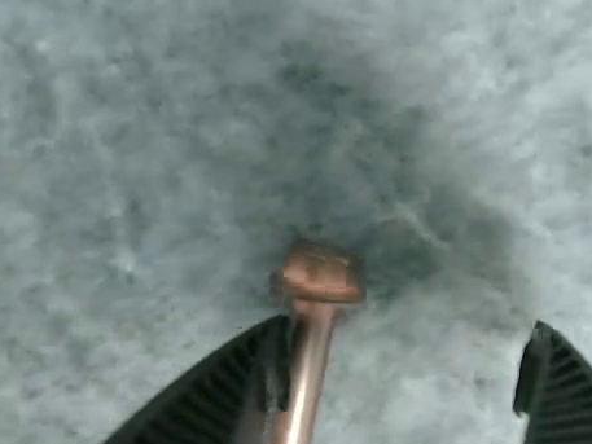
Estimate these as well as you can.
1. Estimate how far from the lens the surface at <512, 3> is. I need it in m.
Approximately 0.126 meters.
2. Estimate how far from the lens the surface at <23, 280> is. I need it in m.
Approximately 0.132 meters.
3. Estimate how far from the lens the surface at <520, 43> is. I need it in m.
Approximately 0.126 meters.
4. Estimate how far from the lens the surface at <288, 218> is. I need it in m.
Approximately 0.129 meters.
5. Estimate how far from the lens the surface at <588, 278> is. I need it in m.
Approximately 0.127 meters.
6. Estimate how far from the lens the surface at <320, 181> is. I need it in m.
Approximately 0.129 meters.
